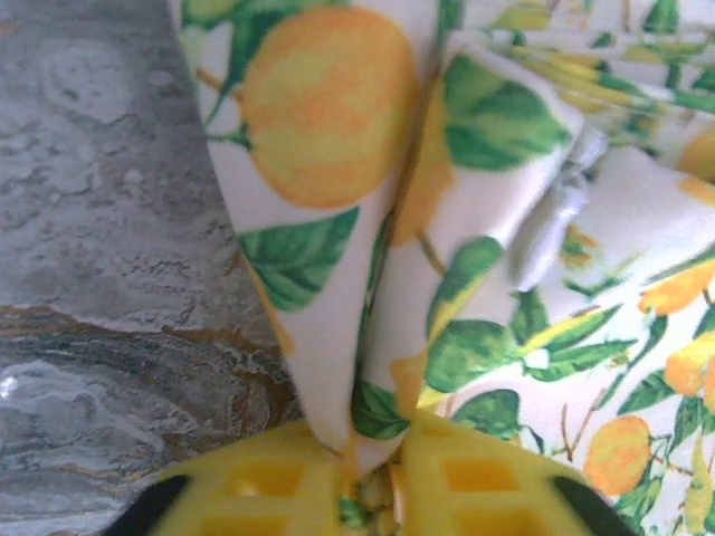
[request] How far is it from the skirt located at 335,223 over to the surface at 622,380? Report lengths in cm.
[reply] 9.5 centimeters.
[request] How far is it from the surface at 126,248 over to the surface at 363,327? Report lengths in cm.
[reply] 3.8 centimeters.
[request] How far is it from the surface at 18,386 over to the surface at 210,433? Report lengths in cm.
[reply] 3.3 centimeters.
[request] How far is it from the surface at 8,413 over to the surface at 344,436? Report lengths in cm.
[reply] 5.5 centimeters.
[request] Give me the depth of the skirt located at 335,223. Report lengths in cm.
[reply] 5.8 centimeters.
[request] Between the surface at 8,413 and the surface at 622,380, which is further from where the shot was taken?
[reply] The surface at 622,380.
